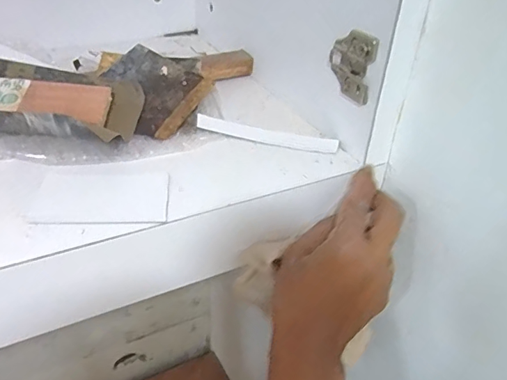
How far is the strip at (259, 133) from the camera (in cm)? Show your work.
Endpoints: (195, 122), (338, 149)
Actual size ≈ 13.2 cm
Size in pixels = sqrt((338 - 195)^2 + (149 - 122)^2) = 146 px
Focal length ≈ 460 px
Depth = focal length * actual size / size in pixels = 460 * 13.2 / 146 = 41.6 cm
